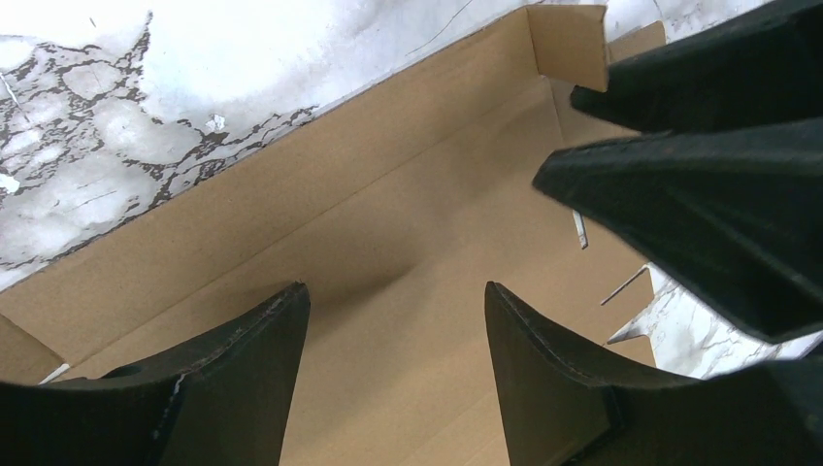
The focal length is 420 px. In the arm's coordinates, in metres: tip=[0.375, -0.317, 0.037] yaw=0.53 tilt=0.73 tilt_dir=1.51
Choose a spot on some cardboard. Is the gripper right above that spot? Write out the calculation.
Cardboard: at (384, 208)
Spot straight below the gripper: (375, 274)
Error right in the image ≈ 0.004 m
Error up in the image ≈ 0.026 m
Image right, in the arm's axes = (cos(yaw), sin(yaw)) = (cos(0.53), sin(0.53)) = (0.863, 0.506)
Image up, in the arm's axes = (-sin(yaw), cos(yaw)) = (-0.506, 0.863)
Move = error right × image right + error up × image up = 0.004 × (0.863, 0.506) + 0.026 × (-0.506, 0.863) = (-0.010, 0.024) m
Goal = tip + move = (0.375, -0.317) + (-0.010, 0.024) = (0.365, -0.293) m
Distance to move = √((-0.010)² + 0.024²) = 0.026 m
Lined up (within 0.02 m)? 0.026 ≥ 0.02, so no
